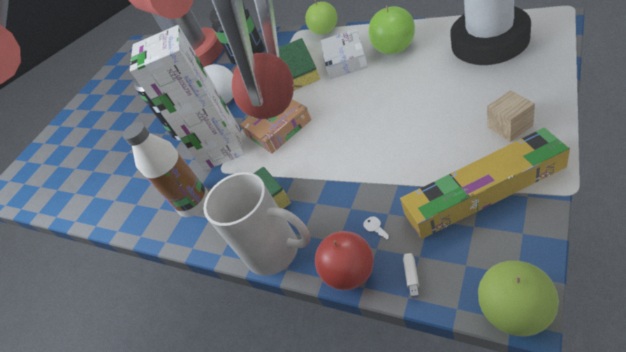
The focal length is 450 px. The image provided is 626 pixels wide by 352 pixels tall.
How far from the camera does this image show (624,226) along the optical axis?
3.666 ft

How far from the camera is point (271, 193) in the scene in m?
0.592

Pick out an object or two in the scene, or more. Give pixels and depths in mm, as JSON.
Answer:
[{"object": "bottle", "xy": [166, 170], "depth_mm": 596}, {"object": "mug", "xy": [257, 230], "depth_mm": 492}, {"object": "box", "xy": [344, 54], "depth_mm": 758}]

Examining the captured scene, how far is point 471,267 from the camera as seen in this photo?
0.483 metres

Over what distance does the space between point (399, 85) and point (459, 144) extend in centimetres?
16.3

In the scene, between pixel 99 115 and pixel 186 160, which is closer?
pixel 186 160

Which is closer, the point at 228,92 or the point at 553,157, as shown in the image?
the point at 553,157

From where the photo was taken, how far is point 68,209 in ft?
2.513

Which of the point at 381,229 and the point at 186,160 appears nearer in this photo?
the point at 381,229

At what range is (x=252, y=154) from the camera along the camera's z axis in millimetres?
709

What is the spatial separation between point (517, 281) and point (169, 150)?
442mm

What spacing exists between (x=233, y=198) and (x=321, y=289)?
0.151 metres

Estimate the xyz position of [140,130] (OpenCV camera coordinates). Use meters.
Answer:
(-0.219, -0.057, 0.565)

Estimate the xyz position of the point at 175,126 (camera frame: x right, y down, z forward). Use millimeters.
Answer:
(-200, -72, 647)

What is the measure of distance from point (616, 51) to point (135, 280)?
70.31 inches

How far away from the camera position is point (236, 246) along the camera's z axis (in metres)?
0.511

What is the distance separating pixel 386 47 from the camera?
0.731m

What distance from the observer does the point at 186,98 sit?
0.619 metres
